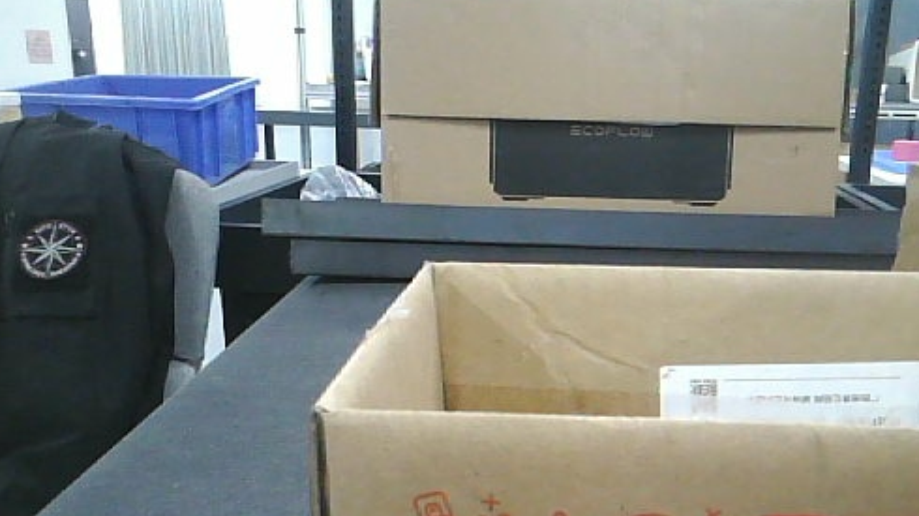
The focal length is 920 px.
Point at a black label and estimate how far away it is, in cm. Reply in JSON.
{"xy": [612, 164], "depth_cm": 99.5}
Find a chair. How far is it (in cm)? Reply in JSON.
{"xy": [53, 314], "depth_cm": 103.1}
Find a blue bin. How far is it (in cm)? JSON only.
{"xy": [137, 115], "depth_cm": 141.1}
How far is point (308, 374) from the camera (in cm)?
70.8
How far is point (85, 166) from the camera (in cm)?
104.9
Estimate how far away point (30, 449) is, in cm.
103.3
